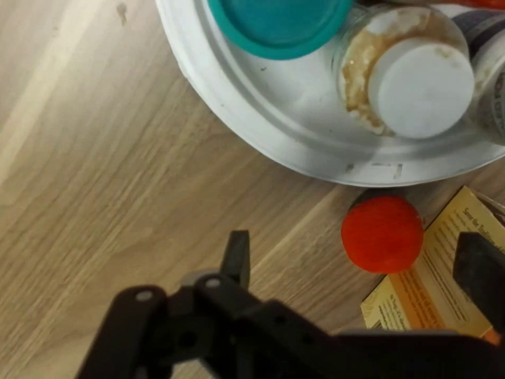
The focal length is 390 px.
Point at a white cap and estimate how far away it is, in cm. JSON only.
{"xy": [420, 82], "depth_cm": 10.4}
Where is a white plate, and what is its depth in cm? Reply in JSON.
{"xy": [271, 98], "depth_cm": 19.4}
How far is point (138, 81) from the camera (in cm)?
19.8
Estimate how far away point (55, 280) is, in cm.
26.0
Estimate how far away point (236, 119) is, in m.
0.189
